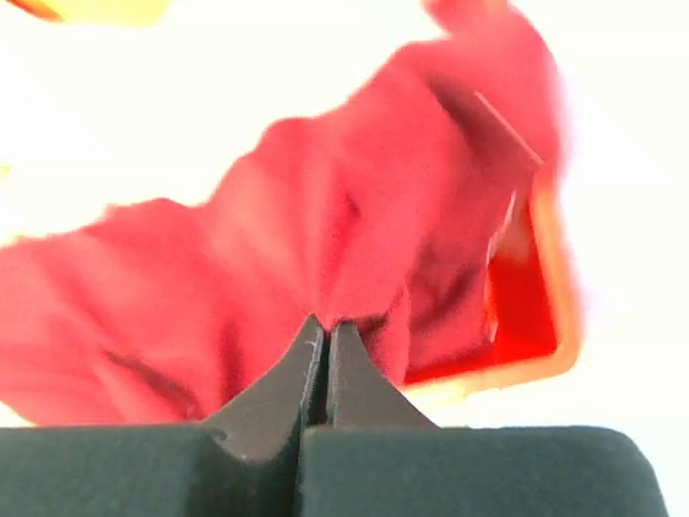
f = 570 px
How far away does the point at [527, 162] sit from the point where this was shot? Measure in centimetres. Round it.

The depth is 31 centimetres.

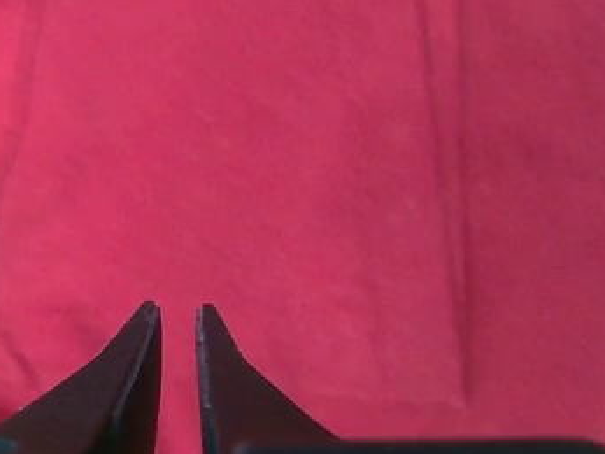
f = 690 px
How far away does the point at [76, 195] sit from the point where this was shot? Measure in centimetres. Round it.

The depth is 25 centimetres.

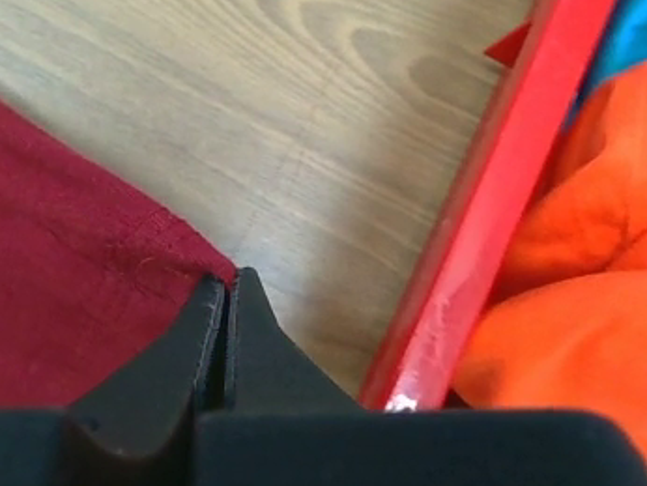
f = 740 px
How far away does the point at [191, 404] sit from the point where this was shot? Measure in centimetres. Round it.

The depth is 8 centimetres.

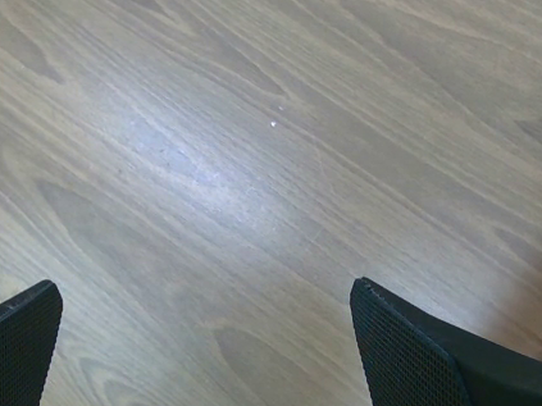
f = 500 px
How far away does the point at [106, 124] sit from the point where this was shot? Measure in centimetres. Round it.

The depth is 33 centimetres.

